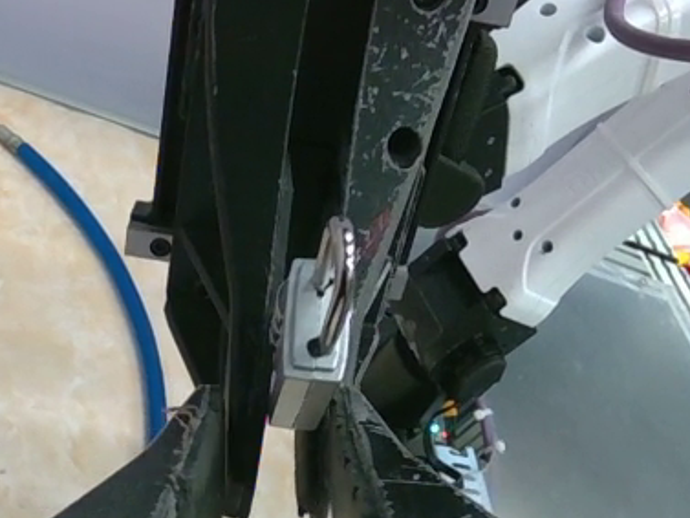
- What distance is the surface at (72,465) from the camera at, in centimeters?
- ~43.6cm
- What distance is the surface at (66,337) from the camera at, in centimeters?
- ~49.3cm
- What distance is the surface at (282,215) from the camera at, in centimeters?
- ~16.6cm
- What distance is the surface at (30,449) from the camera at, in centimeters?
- ~42.7cm
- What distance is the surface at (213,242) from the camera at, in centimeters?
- ~18.8cm
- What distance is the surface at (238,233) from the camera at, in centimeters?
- ~16.2cm
